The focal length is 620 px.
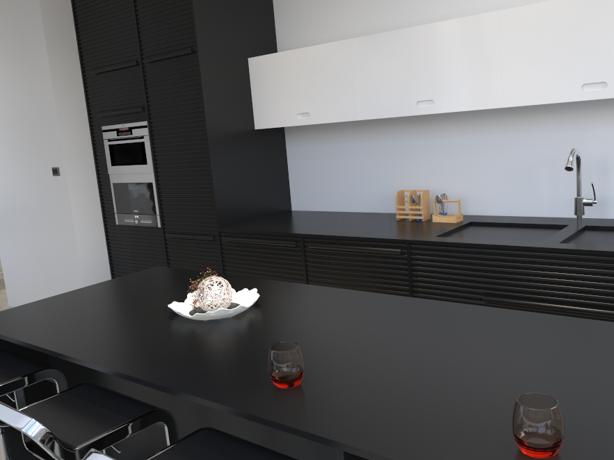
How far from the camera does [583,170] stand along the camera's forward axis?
11.6ft

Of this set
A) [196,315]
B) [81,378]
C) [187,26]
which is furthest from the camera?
[187,26]

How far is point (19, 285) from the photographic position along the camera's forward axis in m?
5.87

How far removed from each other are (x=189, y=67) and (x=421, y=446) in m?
3.50

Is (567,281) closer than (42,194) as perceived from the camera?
Yes

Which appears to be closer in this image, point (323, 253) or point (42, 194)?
point (323, 253)

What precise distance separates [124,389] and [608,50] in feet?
8.98

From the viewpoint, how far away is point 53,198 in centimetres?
513

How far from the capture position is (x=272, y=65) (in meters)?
4.36

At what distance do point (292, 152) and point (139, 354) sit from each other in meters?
3.08

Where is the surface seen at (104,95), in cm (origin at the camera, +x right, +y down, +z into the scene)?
(-161, -107, 489)

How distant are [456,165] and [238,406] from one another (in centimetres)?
287

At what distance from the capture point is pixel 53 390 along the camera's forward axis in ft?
9.22

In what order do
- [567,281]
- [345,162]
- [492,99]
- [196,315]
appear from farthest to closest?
[345,162]
[492,99]
[567,281]
[196,315]

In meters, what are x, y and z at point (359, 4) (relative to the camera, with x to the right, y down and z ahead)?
(0.36, -1.54, 4.23)

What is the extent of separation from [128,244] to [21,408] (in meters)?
3.26

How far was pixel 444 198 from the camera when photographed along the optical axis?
12.8ft

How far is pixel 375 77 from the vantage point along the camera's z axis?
3869mm

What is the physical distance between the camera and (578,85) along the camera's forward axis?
3160 millimetres

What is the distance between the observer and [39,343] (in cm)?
215

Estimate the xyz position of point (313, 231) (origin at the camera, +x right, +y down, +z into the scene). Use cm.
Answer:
(4, 1, 392)

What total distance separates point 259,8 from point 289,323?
314 centimetres

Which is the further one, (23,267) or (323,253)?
(23,267)
